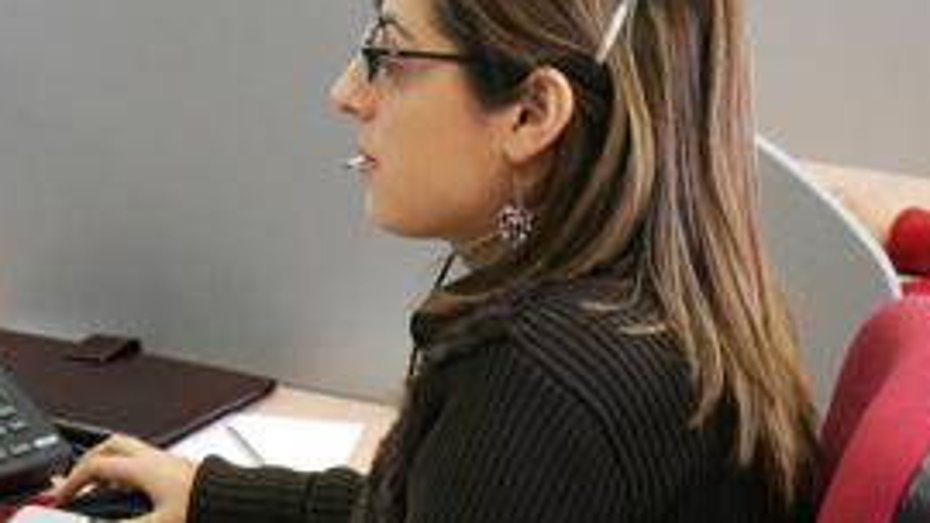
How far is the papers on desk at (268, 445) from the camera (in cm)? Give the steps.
Endpoints: (188, 436), (357, 451)
Real size ≈ 13.4 cm
Size in the image = sqrt((357 - 188)^2 + (451 - 436)^2) = 170 px
Focal length ≈ 2390 px
Distance from the camera = focal length * real size / size in the image = 2390 * 13.4 / 170 = 188.4 cm
